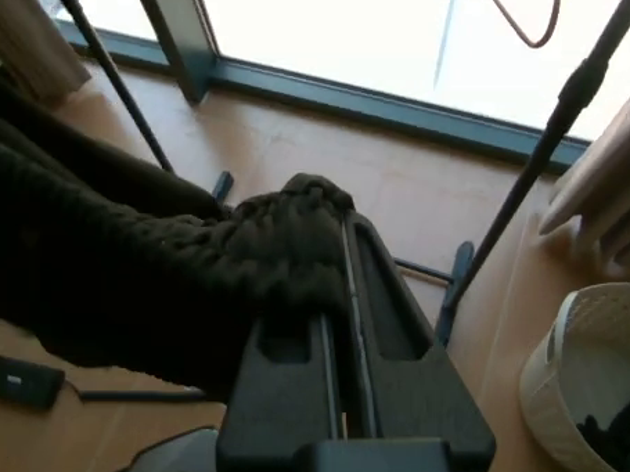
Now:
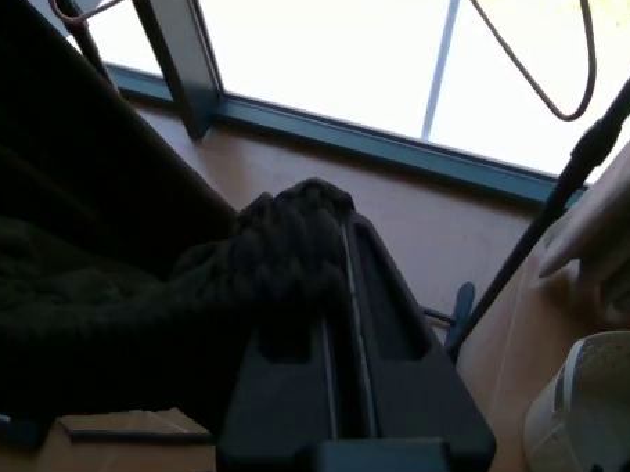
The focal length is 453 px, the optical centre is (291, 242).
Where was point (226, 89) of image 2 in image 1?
[222, 52]
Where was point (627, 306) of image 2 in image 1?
[629, 260]
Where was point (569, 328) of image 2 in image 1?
[569, 283]
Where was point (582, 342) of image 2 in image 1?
[575, 295]
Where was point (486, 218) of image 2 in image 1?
[487, 176]
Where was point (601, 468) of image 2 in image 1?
[595, 419]
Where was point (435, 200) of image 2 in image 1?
[435, 159]
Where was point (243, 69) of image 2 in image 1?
[238, 30]
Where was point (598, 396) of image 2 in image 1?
[595, 349]
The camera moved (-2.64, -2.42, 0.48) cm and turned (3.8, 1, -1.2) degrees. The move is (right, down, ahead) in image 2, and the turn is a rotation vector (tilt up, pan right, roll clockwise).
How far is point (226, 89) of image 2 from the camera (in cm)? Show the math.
In image 1: (222, 52)
Lens distortion: small
Corrected for the turn = (222, 52) rotated by (-3.8, -1, 1.2) degrees = (219, 85)
Parallax in x = 219 - 226 = -7 px, too small to triangulate
Estimated depth: about 175.8 cm
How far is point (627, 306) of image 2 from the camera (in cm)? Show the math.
In image 1: (629, 260)
Lens distortion: small
Corrected for the turn = (629, 260) rotated by (-3.8, -1, 1.2) degrees = (618, 297)
Parallax in x = 618 - 627 = -9 px, too small to triangulate
Estimated depth: about 118.8 cm
